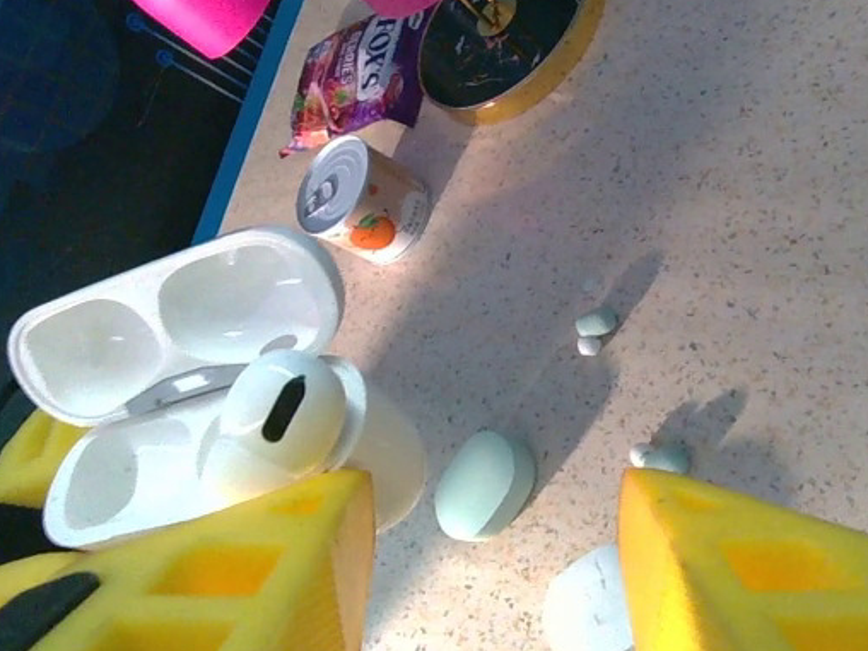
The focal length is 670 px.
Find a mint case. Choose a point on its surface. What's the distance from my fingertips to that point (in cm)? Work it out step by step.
Where the fingertips would meet: at (494, 503), depth ≈ 9.3 cm
Mint case: at (486, 484), depth ≈ 34.0 cm
Ahead = object depth − fingertip depth = 34.0 − 9.3 = 24.7 cm
Right of the fingertips ≈ 0.0 cm
Down from the fingertips ≈ 8.2 cm
Total distance = √(ahead² + right² + down²) = √(24.7² + 0.0² + 8.2²) = 26.0 cm
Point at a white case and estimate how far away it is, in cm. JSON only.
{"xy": [593, 607], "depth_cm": 28.1}
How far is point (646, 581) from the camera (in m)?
0.079
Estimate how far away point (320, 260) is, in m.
0.093
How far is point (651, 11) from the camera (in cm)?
41.6
